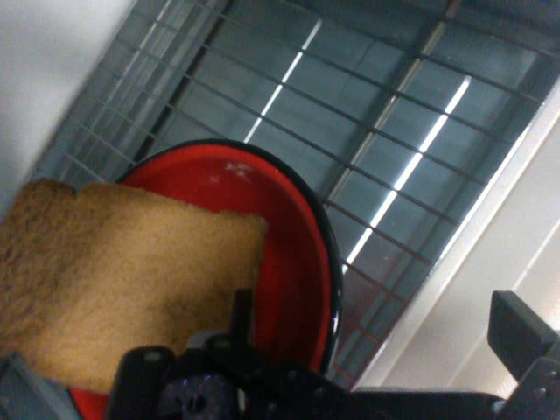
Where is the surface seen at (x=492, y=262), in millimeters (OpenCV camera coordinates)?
(105, 27, 265)

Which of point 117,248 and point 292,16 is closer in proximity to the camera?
point 117,248

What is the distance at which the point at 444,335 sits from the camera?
0.27 meters

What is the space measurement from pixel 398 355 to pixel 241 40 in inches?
10.19

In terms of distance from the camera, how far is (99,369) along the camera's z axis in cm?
25.5

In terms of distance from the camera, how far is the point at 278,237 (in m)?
0.28

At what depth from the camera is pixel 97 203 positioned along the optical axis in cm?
26.6

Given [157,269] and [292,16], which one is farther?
[292,16]

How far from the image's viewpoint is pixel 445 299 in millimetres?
271

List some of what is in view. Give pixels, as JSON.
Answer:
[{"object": "red bowl", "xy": [292, 262]}]

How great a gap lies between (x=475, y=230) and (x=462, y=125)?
75 millimetres

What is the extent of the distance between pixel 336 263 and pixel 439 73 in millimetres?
169

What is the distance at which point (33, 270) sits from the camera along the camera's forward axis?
25.6cm

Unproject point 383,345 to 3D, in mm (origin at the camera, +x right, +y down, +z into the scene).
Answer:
(54, 71, 277)

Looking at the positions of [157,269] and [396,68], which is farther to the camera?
[396,68]

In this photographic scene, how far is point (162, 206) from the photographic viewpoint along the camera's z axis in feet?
0.90

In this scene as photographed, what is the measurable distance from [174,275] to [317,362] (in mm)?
94

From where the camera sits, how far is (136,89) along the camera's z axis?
421 mm
